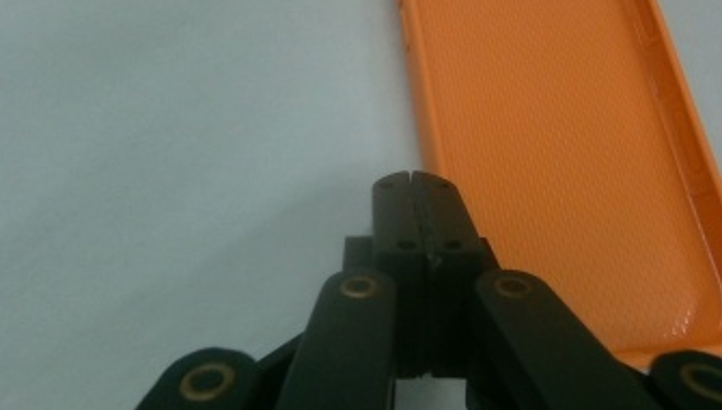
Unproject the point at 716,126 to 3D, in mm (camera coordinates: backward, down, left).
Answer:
(-137, -24, -106)

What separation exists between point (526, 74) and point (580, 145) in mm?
25

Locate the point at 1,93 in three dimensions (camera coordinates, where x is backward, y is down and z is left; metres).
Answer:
(-0.110, -0.027, 0.086)

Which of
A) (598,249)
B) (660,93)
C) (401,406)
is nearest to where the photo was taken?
(401,406)

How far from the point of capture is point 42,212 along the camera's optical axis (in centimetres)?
10.4

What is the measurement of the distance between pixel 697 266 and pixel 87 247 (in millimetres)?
149

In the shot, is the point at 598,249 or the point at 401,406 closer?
the point at 401,406

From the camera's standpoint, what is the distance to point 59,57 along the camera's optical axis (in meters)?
0.115

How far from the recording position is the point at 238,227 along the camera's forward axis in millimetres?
109

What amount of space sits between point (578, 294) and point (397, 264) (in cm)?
4.6

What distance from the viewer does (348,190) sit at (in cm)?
11.5

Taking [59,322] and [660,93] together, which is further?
[660,93]

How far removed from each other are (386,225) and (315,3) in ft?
0.263

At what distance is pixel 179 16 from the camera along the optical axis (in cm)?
12.3

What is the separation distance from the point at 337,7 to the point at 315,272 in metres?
0.075

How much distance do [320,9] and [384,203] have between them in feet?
0.234

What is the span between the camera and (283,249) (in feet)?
0.356

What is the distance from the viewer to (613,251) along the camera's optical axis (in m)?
0.119

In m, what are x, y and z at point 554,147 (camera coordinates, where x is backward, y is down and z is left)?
(-0.126, -0.016, -0.053)

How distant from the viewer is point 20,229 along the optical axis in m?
0.102

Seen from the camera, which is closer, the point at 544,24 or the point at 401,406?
the point at 401,406

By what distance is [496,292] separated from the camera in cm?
6.9

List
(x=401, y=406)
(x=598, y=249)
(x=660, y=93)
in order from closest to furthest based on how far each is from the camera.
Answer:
1. (x=401, y=406)
2. (x=598, y=249)
3. (x=660, y=93)
